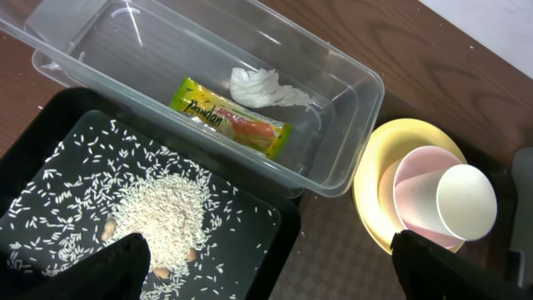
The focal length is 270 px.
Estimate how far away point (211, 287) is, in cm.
28.5
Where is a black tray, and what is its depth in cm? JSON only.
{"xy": [67, 112], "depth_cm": 27.4}
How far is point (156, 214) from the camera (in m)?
0.284
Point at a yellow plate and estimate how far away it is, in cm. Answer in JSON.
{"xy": [402, 134], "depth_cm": 36.6}
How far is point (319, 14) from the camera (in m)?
0.388
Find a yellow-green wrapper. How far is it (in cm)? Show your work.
Position in the image: (260, 132)
Endpoints: (178, 90), (284, 143)
Apparent size = √((284 − 178)² + (143 − 90)²) = 119 px
Physical size ≈ 13.2 cm
Depth = focal length × physical size ÷ apparent size = 270 × 13.2 ÷ 119 = 29.9 cm
